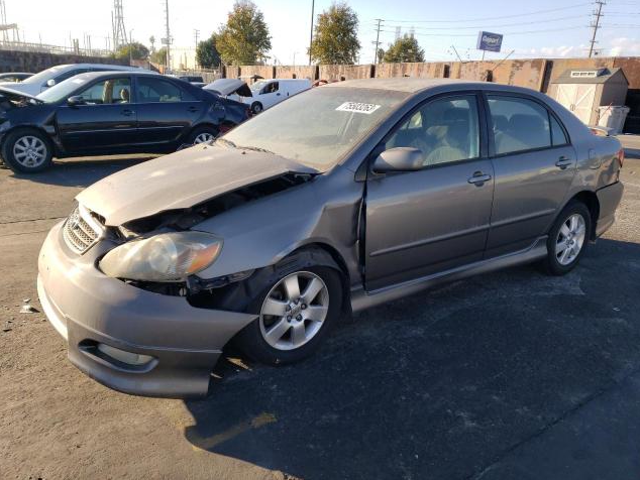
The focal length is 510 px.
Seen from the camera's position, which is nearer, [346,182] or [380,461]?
[380,461]

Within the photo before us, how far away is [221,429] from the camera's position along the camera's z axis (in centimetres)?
247

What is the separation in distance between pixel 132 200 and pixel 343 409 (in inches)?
62.7

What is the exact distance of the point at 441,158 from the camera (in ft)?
11.5

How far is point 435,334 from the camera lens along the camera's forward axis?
11.3 ft

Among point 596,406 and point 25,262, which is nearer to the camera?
point 596,406

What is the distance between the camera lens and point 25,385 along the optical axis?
273 cm

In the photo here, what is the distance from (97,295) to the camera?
2.38 m

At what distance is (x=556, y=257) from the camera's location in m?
4.47

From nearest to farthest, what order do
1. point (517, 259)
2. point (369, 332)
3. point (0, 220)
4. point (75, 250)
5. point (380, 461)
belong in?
point (380, 461)
point (75, 250)
point (369, 332)
point (517, 259)
point (0, 220)

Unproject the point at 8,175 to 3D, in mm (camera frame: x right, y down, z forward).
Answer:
(-4835, -995, 7861)

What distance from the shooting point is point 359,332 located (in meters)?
3.44

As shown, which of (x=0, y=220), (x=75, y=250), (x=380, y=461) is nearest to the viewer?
(x=380, y=461)

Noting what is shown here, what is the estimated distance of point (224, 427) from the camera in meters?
2.49

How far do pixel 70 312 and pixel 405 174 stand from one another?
2081 mm

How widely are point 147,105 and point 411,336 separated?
266 inches

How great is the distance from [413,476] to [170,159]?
2501mm

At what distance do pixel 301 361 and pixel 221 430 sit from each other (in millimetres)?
692

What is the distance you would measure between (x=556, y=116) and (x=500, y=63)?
2430cm

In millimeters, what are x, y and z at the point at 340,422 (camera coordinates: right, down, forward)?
(104, 914, 2537)

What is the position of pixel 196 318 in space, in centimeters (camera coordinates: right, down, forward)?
(-59, 37, 242)

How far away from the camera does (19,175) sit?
784 centimetres

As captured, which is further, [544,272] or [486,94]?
[544,272]
